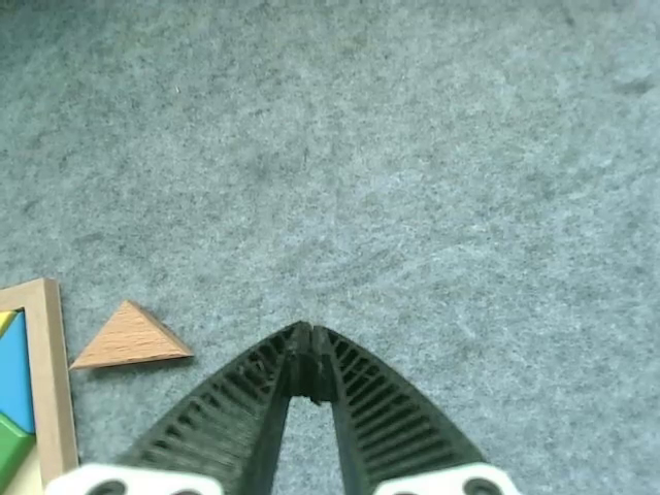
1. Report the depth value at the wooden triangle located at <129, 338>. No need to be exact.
179 mm
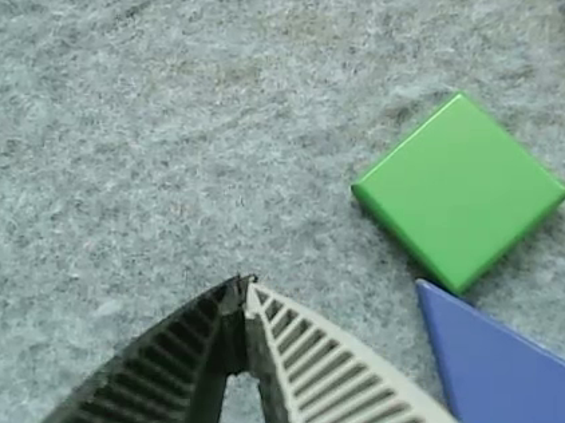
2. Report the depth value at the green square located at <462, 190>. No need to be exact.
138 mm
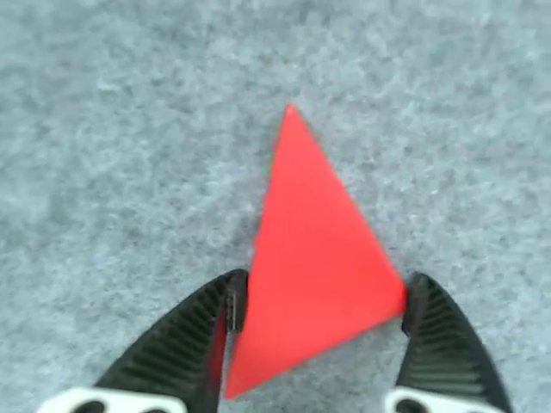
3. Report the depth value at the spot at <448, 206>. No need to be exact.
108 mm
